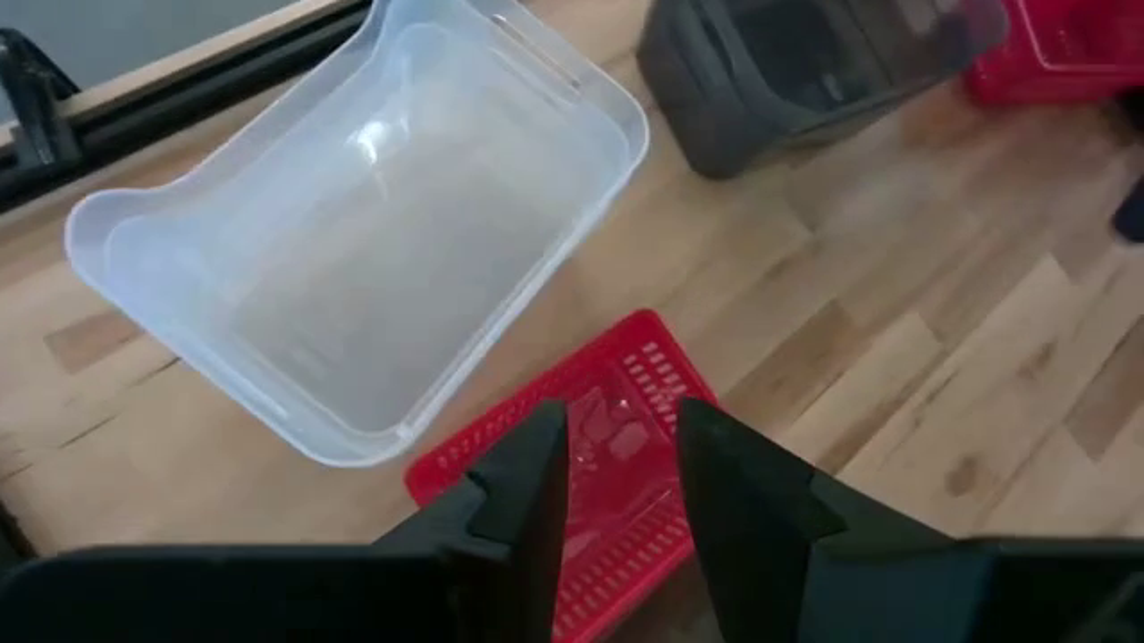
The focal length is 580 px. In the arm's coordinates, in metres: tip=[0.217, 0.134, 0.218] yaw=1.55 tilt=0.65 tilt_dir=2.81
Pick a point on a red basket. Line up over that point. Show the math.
Red basket: pixel (621, 381)
Where the gripper would land: (501, 463)
Gap right in the picture ≈ 0.070 m
Gap up in the picture ≈ 0.048 m
Picture right, in the arm's axes = (cos(yaw), sin(yaw)) = (cos(1.55), sin(1.55)) = (0.021, 1.000)
Picture up, in the arm's axes = (-sin(yaw), cos(yaw)) = (-1.000, 0.021)
Move = gap right × picture right + gap up × picture up = 0.070 × (0.021, 1.000) + 0.048 × (-1.000, 0.021) = (-0.047, 0.071) m
Goal = tip + move = (0.217, 0.134) + (-0.047, 0.071) = (0.170, 0.205) m
Distance to move = √((-0.047)² + 0.071²) = 0.085 m
Lined up before the move (within 0.02 m)? 0.085 ≥ 0.02, so no
